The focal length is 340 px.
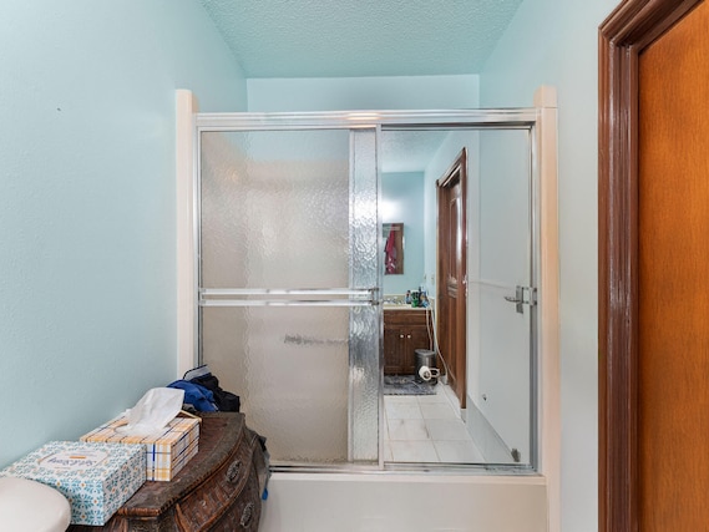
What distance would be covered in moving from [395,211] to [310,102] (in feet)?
6.42

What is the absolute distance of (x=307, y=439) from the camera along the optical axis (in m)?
1.68

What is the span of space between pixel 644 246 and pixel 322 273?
1.22 meters

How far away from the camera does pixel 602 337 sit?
1.12 metres

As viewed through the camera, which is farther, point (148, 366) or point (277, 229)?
point (277, 229)

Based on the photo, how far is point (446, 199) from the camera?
3.40 meters

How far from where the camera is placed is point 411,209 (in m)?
4.27

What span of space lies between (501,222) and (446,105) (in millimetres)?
1169

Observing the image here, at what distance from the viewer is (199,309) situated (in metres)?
1.61

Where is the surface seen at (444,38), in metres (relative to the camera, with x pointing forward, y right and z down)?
(2.09, 0.55, -1.41)

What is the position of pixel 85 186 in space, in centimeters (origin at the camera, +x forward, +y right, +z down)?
(100, -80, -24)

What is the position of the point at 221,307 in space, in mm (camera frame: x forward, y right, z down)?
(1644, -650, 201)

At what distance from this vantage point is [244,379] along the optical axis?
1685mm

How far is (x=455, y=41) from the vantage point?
213cm

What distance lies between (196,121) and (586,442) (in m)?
2.10

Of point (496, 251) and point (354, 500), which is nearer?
point (354, 500)

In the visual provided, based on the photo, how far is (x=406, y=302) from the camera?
415 centimetres

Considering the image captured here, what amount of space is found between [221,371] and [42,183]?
111 centimetres

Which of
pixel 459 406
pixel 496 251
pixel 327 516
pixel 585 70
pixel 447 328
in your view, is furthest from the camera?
pixel 447 328

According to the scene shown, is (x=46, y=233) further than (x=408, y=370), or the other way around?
(x=408, y=370)

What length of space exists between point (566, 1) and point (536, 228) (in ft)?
2.93

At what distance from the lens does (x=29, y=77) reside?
0.83 meters

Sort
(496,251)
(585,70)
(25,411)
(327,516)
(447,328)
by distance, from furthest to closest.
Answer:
(447,328) → (496,251) → (327,516) → (585,70) → (25,411)
